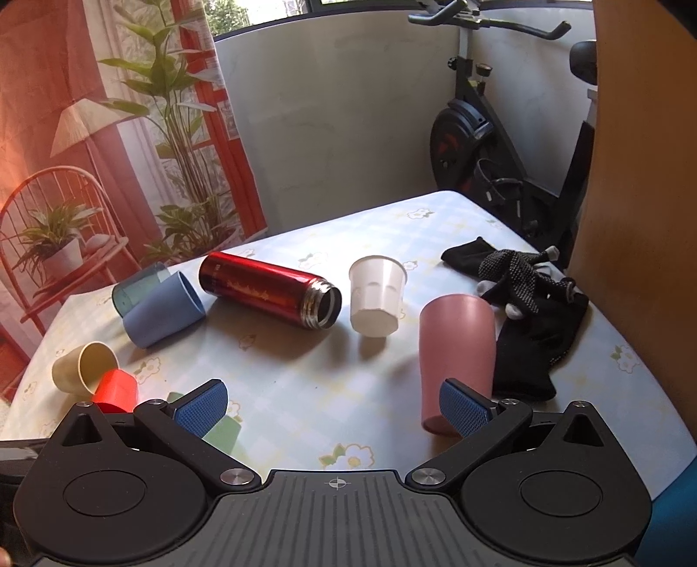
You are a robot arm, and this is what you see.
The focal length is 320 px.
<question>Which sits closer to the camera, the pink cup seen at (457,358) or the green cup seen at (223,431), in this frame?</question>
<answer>The pink cup.</answer>
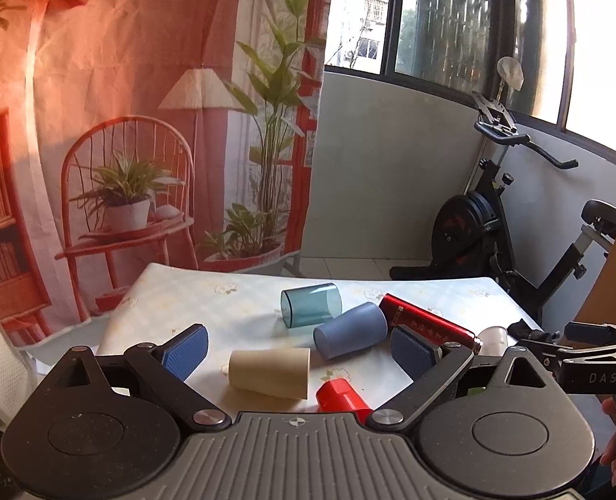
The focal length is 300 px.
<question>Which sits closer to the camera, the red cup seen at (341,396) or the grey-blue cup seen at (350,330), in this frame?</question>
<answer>The red cup.</answer>
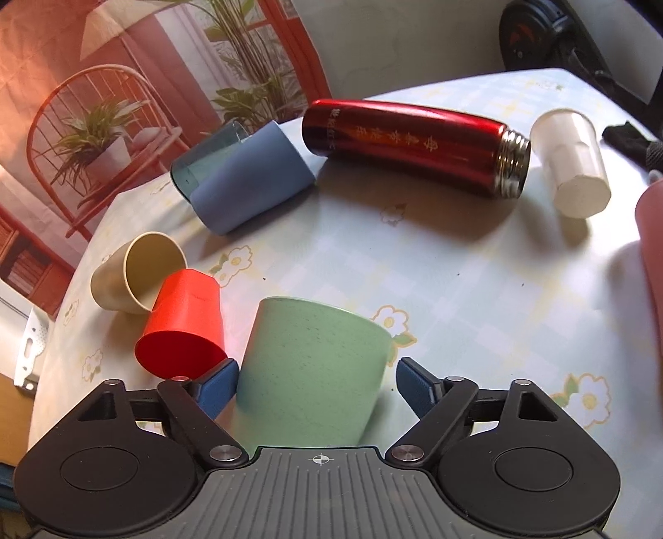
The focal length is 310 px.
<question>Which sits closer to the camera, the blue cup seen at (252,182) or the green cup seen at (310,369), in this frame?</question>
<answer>The green cup.</answer>
